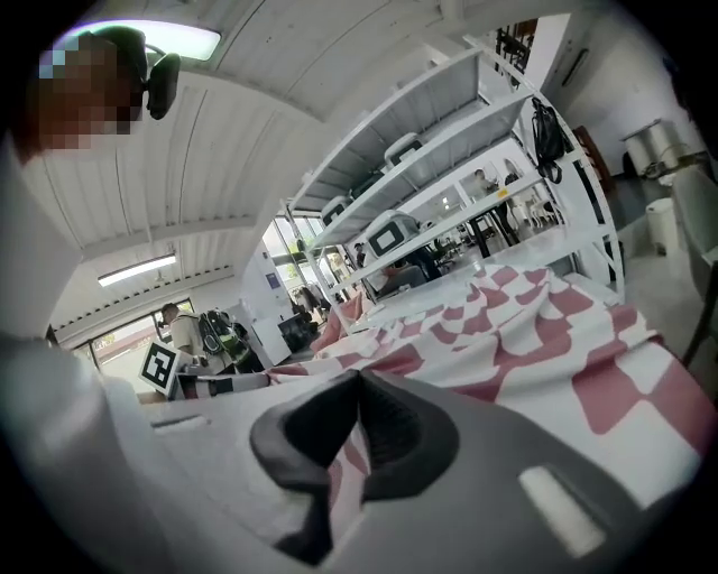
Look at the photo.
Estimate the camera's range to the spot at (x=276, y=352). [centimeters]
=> 349.7 cm
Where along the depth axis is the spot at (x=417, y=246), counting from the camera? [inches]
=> 37.6 in
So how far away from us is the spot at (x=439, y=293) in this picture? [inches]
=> 43.3 in
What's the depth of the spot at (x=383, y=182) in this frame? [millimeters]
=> 948 mm
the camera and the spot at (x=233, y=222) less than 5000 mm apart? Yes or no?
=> yes
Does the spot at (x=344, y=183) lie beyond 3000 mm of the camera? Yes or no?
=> no
